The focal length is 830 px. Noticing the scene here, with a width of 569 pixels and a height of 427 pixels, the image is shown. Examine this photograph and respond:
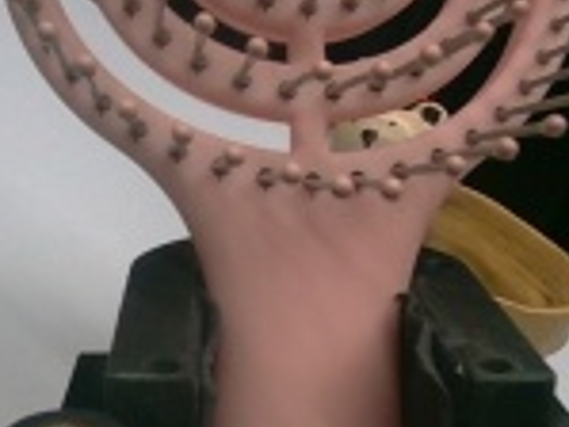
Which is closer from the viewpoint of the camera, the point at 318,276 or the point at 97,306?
the point at 318,276

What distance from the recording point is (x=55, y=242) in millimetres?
304

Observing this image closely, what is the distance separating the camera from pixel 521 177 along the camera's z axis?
71.74 inches

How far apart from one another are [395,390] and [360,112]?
0.031 meters

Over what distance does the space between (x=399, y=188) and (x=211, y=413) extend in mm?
32

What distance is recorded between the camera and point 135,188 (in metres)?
0.363

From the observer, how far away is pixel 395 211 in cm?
9.5

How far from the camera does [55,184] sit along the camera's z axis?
1.121 feet

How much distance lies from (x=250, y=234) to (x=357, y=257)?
0.039ft

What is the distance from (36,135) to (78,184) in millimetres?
43

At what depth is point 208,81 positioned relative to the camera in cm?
9.5

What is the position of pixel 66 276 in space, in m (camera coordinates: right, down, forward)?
(-0.077, 0.022, 0.287)

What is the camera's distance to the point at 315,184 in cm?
9.2

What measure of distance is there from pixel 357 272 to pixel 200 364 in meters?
0.022

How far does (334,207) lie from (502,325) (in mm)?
22

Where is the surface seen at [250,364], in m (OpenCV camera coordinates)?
(-0.004, 0.016, 0.089)

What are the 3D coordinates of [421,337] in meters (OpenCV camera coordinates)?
(0.014, 0.013, 0.084)

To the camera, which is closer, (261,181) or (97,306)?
(261,181)

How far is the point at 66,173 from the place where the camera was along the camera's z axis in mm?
352

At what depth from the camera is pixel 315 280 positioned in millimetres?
91
